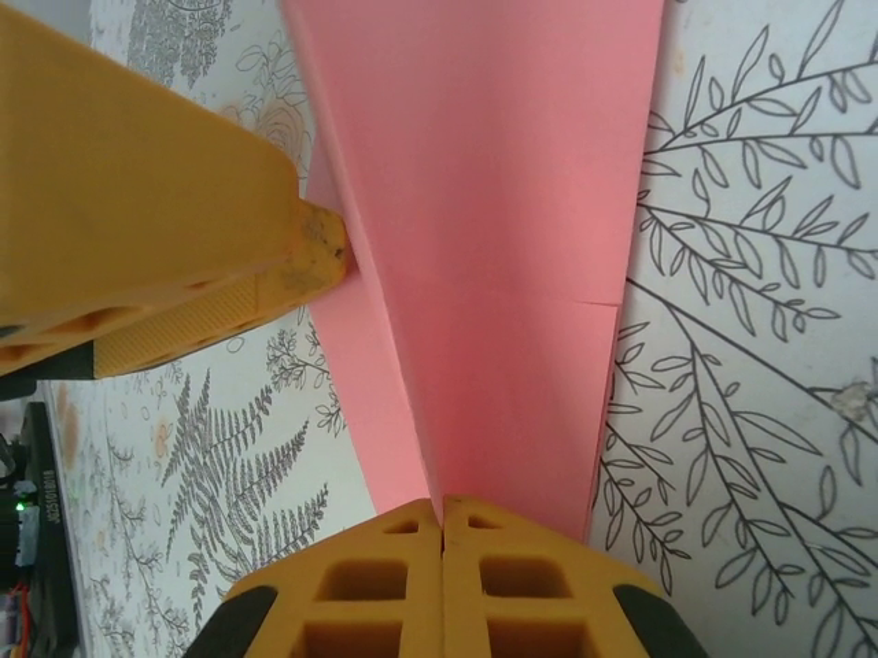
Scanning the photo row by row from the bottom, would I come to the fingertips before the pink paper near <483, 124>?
Yes.
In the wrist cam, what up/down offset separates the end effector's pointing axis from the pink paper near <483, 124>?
Up: 61 millimetres.
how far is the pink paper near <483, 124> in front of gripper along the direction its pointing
42 millimetres.
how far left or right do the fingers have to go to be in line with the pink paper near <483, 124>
Right: 8 millimetres.
